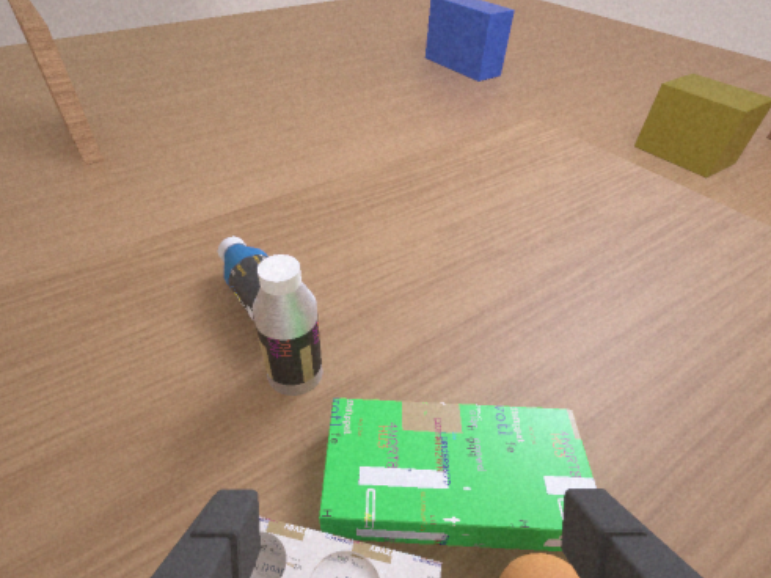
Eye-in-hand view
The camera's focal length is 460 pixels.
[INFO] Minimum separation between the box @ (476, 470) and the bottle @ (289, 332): 0.040 m
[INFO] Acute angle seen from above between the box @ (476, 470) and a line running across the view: 1 deg
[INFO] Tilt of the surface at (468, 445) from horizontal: 0 deg
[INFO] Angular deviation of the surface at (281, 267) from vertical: 90 deg
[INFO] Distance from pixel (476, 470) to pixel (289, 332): 0.164 m
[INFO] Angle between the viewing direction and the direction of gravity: 48 deg
